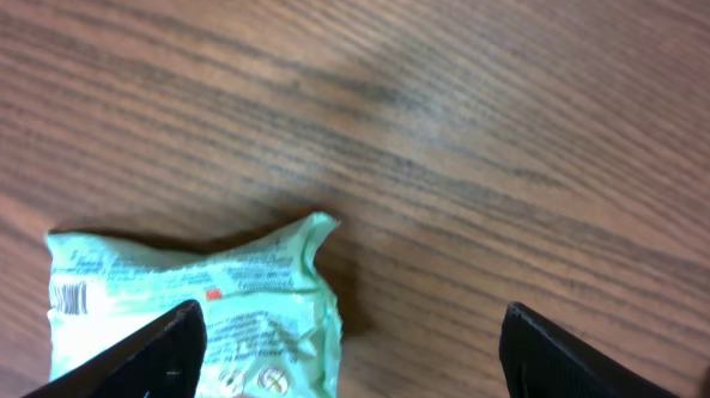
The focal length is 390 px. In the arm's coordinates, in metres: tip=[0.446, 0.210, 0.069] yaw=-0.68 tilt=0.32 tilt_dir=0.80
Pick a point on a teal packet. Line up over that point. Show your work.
Teal packet: at (121, 280)
Spot straight below the gripper: (346, 241)
Error right in the picture ≈ -0.089 m
Error up in the picture ≈ -0.011 m
Picture right, in the arm's axes = (cos(yaw), sin(yaw)) = (cos(-0.68), sin(-0.68)) = (0.778, -0.629)
Picture up, in the arm's axes = (-sin(yaw), cos(yaw)) = (0.629, 0.778)
Move = error right × picture right + error up × picture up = -0.089 × (0.778, -0.629) + (-0.011) × (0.629, 0.778) = (-0.076, 0.047) m
New position = tip + move = (0.446, 0.210) + (-0.076, 0.047) = (0.370, 0.257) m
Length of the move = √((-0.076)² + 0.047²) = 0.089 m
Already lined up (within 0.02 m)? 0.089 ≥ 0.02, so no
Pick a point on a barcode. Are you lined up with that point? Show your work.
Barcode: at (68, 301)
Spot straight below the gripper: (346, 241)
Error right in the picture ≈ -0.111 m
Error up in the picture ≈ -0.022 m
Picture right, in the arm's axes = (cos(yaw), sin(yaw)) = (cos(-0.68), sin(-0.68)) = (0.778, -0.629)
Picture up, in the arm's axes = (-sin(yaw), cos(yaw)) = (0.629, 0.778)
Move = error right × picture right + error up × picture up = -0.111 × (0.778, -0.629) + (-0.022) × (0.629, 0.778) = (-0.100, 0.053) m
New position = tip + move = (0.446, 0.210) + (-0.100, 0.053) = (0.346, 0.263) m
Length of the move = √((-0.100)² + 0.053²) = 0.113 m
Lined up (within 0.02 m)? 0.113 ≥ 0.02, so no
